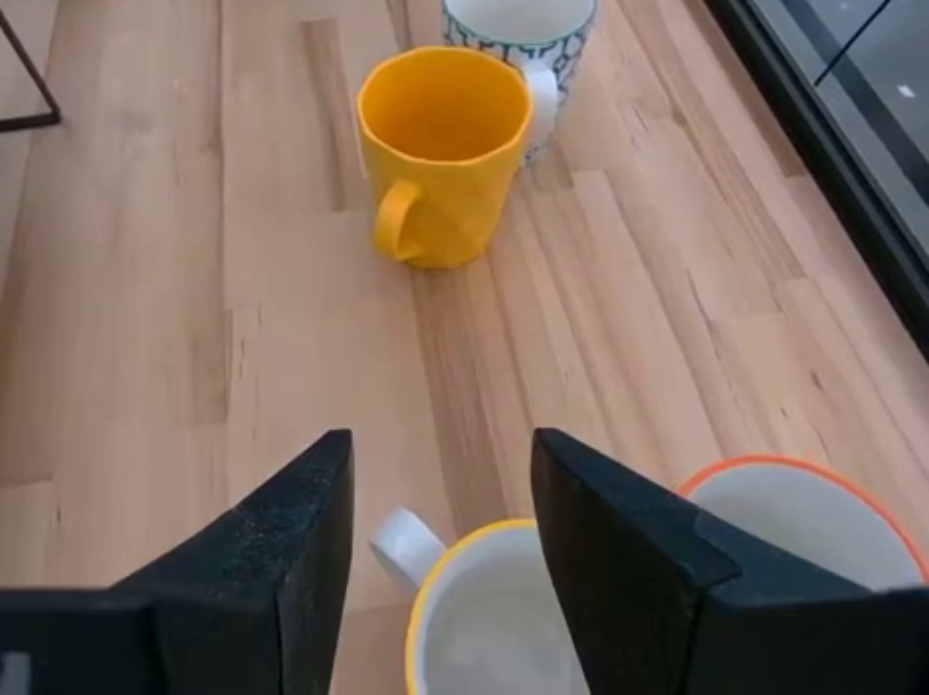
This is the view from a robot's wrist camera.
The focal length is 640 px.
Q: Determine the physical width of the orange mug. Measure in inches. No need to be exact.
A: 3 inches
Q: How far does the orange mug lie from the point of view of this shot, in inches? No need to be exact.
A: 15 inches
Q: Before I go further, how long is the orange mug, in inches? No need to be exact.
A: 5 inches
